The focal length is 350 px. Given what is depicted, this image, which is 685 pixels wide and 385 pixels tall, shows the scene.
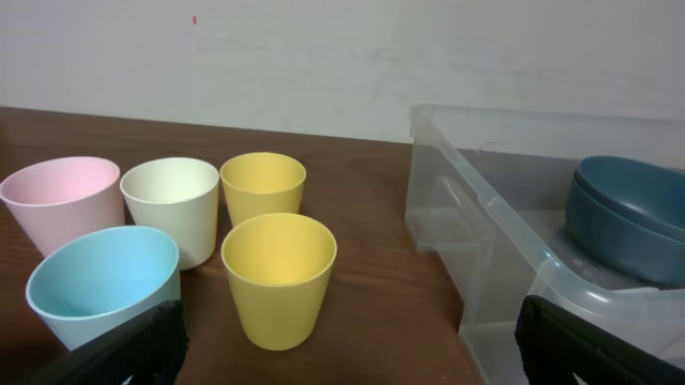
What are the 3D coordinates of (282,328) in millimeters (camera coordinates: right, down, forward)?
(-44, 94, 241)

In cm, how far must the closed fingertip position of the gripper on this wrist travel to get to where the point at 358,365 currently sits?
18.9

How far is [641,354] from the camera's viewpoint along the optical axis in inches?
2.44

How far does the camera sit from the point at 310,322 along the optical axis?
0.260 metres

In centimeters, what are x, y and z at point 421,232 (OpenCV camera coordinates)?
(8.3, 4.3, 37.8)

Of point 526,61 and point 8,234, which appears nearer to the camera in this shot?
point 8,234

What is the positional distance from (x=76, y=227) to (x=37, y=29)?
44.2 centimetres

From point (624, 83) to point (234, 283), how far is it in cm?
67.3

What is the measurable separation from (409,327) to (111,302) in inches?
8.95

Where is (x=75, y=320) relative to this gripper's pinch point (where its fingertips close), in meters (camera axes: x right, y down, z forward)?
(-0.136, 0.031, 0.079)

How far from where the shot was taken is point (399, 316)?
301 mm

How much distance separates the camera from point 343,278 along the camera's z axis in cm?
33.2

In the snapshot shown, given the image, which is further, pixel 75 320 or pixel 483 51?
pixel 483 51

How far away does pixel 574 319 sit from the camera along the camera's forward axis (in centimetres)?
7.7

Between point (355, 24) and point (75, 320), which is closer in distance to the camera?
point (75, 320)

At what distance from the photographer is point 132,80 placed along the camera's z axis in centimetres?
55.2

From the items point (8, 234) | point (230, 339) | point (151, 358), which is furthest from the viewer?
point (8, 234)

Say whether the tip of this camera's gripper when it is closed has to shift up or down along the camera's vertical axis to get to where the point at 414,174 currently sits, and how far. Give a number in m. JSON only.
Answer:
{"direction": "up", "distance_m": 0.053}

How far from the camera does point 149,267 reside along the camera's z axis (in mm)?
245

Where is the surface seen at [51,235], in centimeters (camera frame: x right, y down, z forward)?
(-22.5, 3.3, 26.4)

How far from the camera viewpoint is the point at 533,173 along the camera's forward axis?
1.384 ft

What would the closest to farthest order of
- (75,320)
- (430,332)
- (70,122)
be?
(75,320), (430,332), (70,122)

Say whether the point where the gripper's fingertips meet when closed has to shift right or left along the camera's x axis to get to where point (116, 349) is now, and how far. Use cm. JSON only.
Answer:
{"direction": "left", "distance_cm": 4.4}

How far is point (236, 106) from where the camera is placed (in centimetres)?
57.6

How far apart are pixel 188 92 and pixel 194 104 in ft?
0.065

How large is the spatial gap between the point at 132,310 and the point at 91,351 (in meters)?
0.145

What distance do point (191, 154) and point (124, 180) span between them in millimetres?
230
